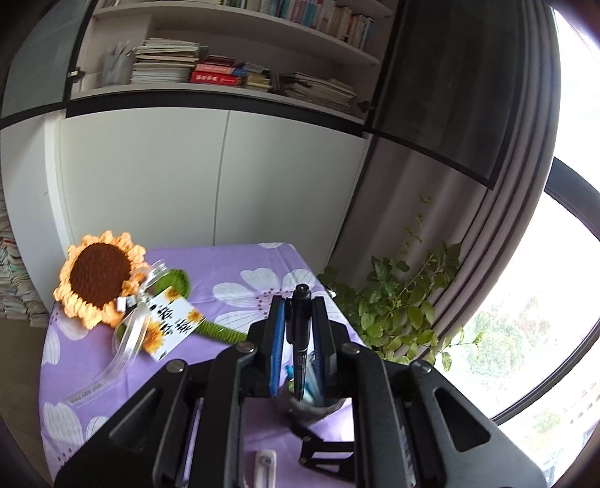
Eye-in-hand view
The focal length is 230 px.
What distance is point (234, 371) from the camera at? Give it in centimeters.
About 6.4 cm
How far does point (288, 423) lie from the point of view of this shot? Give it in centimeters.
About 22.8 cm
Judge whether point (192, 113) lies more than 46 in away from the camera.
No
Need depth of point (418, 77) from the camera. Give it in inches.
About 21.7 in
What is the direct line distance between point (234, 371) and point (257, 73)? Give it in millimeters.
About 874 mm
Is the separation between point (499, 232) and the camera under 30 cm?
No
